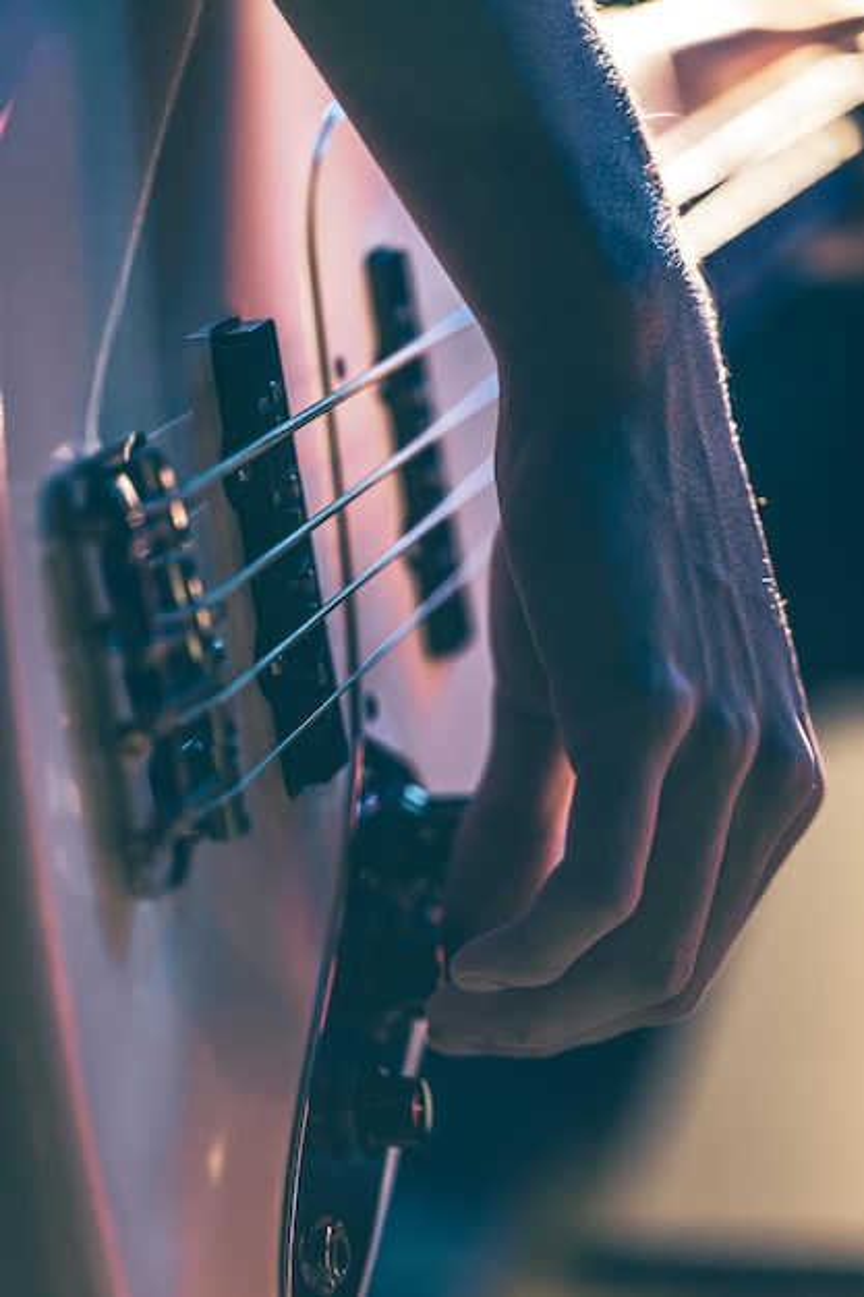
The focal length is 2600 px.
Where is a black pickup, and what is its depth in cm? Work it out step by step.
Pixel: (266, 531)
Endpoints: (237, 320), (315, 780)
Apparent span = sqrt((315 - 237)^2 + (780 - 320)^2) = 467 px
True span ≈ 8.5 cm
Distance from the camera = focal length * true span / apparent span = 2600 * 8.5 / 467 = 47.3 cm
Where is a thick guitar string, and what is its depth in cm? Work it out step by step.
Pixel: (311, 411)
Endpoints: (141, 514), (469, 315)
Apparent span = sqrt((469 - 141)^2 + (514 - 315)^2) = 384 px
True span ≈ 7.8 cm
Distance from the camera = focal length * true span / apparent span = 2600 * 7.8 / 384 = 52.8 cm
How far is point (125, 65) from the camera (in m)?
0.449
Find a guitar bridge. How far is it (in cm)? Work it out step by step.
Pixel: (144, 661)
Endpoints: (106, 454), (177, 881)
Apparent span = sqrt((177 - 106)^2 + (881 - 454)^2) = 433 px
True span ≈ 7.0 cm
Distance from the camera = focal length * true span / apparent span = 2600 * 7.0 / 433 = 42.0 cm
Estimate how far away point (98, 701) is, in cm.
41.3
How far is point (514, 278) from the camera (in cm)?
43.5
